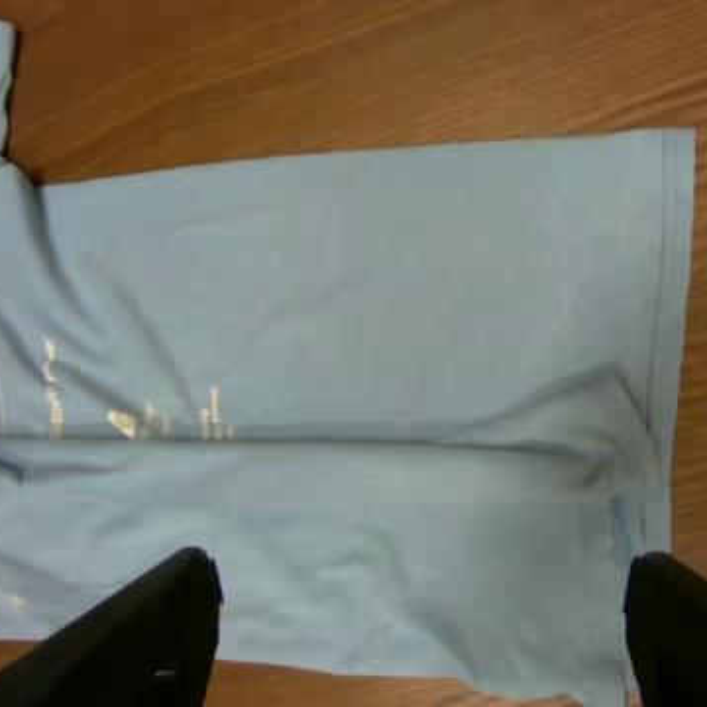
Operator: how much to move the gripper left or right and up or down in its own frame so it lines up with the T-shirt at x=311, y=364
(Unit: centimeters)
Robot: Left by 6.5 cm, then down by 9.0 cm.
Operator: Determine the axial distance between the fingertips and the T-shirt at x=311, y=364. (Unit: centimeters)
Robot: 26.2 cm.
